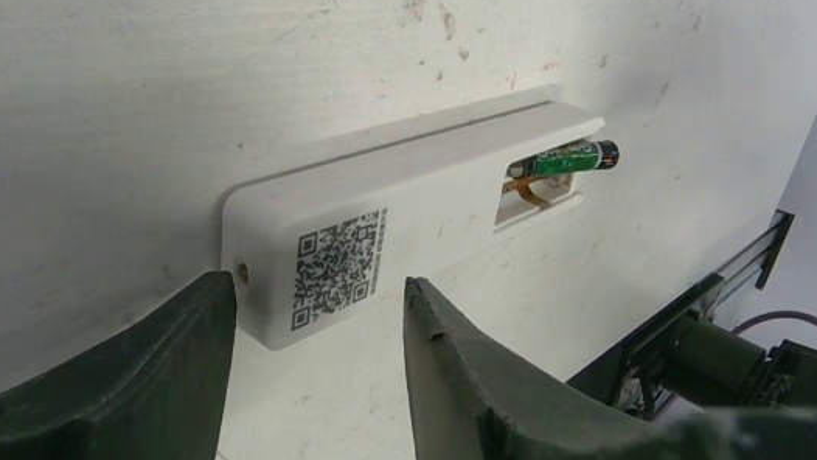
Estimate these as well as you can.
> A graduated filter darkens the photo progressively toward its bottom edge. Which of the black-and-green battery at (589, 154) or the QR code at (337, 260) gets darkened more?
The QR code
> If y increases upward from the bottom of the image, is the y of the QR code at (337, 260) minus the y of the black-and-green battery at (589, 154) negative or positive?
Negative
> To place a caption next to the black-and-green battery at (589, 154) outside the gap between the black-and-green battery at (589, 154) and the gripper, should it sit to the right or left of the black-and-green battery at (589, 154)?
Right
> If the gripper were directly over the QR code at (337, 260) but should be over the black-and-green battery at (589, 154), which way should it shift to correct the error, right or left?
Right
